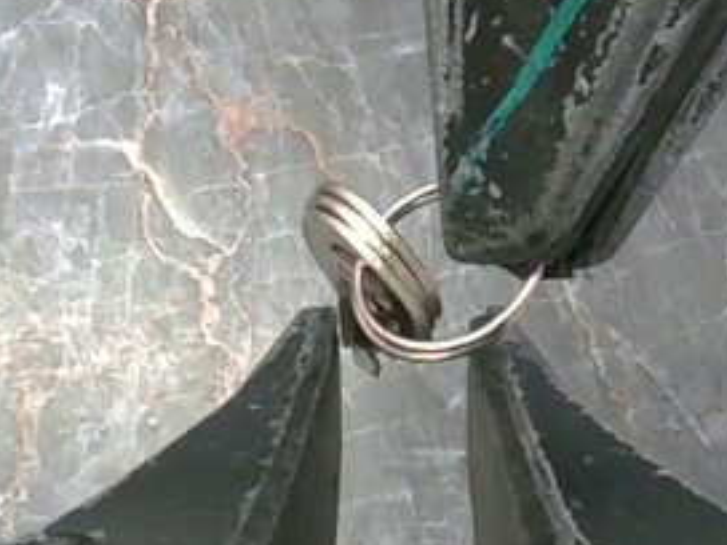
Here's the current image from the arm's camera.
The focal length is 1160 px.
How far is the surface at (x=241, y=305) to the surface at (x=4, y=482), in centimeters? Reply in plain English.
The vector from the surface at (x=241, y=305) to the surface at (x=4, y=482) has a length of 6.6 cm.
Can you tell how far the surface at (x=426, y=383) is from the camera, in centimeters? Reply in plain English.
The camera is separated from the surface at (x=426, y=383) by 27.7 cm.
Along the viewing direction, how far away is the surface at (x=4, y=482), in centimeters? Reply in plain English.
From the lens, the surface at (x=4, y=482) is about 26.6 cm away.
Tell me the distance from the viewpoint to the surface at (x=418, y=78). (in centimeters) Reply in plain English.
From the viewpoint of this photo, the surface at (x=418, y=78) is 30.6 cm away.
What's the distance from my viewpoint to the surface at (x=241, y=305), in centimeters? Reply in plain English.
Looking through the camera, the surface at (x=241, y=305) is about 28.2 cm away.
